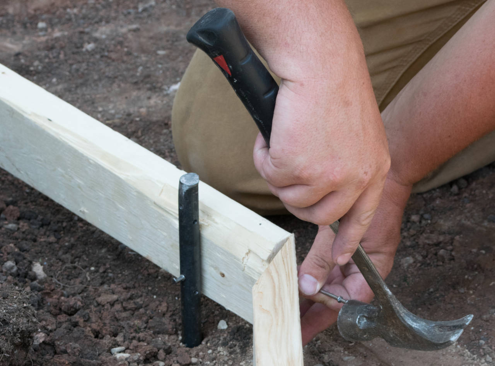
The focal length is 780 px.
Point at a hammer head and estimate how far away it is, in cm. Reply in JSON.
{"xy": [397, 325], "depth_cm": 77.6}
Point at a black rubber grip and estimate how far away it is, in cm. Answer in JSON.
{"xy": [237, 64], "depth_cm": 67.4}
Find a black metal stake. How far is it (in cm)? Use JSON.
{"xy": [190, 261], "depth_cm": 81.0}
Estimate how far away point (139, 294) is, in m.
0.941
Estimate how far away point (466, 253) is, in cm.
99.5
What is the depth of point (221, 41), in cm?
65.8
